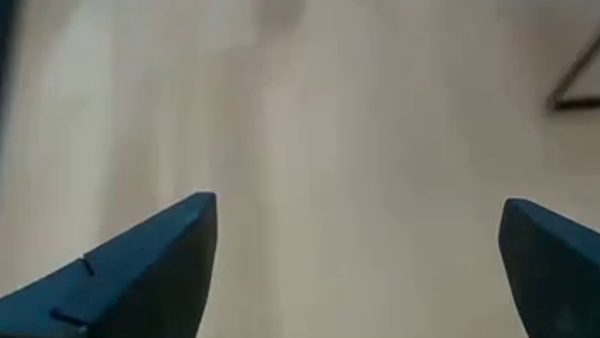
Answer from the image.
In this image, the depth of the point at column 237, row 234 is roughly 45 cm.
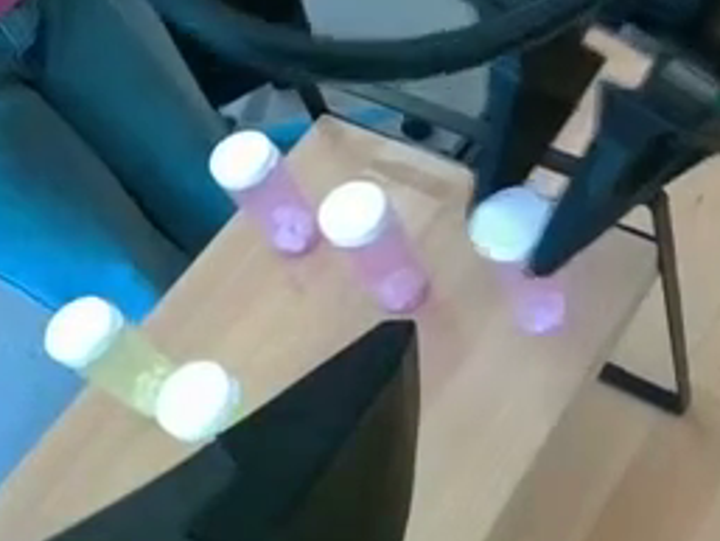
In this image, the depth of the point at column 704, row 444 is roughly 45 cm.
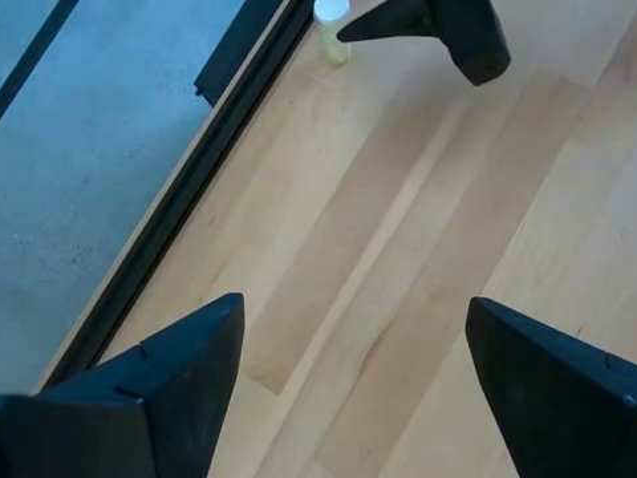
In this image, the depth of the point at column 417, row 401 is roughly 32 cm.
